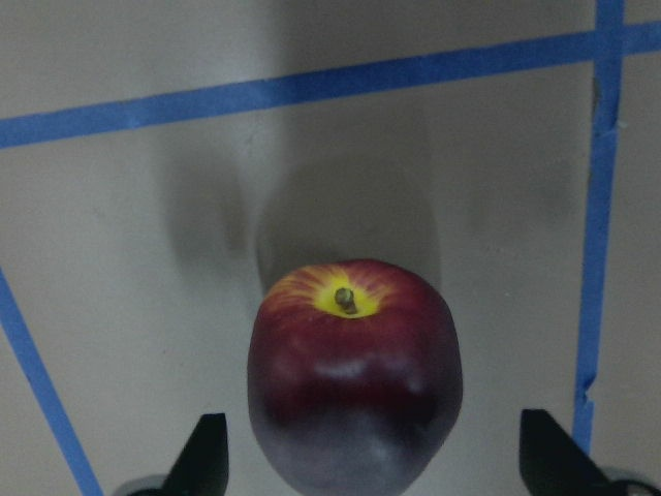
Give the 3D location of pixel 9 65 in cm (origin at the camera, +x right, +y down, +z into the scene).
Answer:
(-10.8, -6.2, 15.9)

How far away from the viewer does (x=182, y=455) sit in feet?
0.394

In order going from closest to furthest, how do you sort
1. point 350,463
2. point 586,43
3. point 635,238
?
point 350,463, point 586,43, point 635,238

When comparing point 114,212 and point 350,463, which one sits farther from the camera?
point 114,212

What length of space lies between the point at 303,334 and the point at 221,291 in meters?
0.062

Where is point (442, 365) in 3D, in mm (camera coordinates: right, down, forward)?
(35, 37, 153)

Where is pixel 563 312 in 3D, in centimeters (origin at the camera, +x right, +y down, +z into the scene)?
(10.0, 2.7, 20.8)

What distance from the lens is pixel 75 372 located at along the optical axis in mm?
207

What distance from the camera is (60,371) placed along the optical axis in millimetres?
207

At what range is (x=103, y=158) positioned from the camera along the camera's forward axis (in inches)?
6.78

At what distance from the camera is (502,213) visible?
18.9cm

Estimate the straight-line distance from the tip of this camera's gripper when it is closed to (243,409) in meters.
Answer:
0.082

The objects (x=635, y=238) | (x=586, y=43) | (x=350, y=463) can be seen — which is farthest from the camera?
(x=635, y=238)

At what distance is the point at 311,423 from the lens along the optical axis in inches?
5.60

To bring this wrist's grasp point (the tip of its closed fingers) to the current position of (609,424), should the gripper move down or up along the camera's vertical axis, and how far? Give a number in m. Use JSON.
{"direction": "down", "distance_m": 0.028}

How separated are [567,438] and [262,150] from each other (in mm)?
131

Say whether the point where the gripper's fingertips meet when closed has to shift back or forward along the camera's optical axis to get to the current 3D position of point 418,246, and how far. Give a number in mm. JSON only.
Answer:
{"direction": "forward", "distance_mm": 32}

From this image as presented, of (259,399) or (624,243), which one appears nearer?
(259,399)

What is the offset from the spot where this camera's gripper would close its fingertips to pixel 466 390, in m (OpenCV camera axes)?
(0.049, 0.007, 0.061)

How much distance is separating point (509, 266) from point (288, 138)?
103 mm

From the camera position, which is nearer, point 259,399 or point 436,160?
point 259,399

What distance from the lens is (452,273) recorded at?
7.78 inches

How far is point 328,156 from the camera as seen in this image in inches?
6.92

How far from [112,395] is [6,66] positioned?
0.137 m

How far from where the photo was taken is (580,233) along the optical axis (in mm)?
194

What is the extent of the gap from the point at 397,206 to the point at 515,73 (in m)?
0.062

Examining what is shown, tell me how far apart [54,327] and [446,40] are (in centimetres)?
18.9
